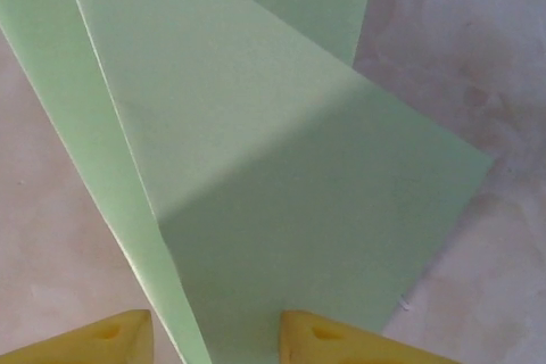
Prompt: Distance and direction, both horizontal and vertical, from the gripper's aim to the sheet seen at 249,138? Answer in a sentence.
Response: Shift 0.7 cm right and 3.6 cm up.

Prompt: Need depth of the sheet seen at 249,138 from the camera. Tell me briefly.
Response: 9.5 cm from the camera.

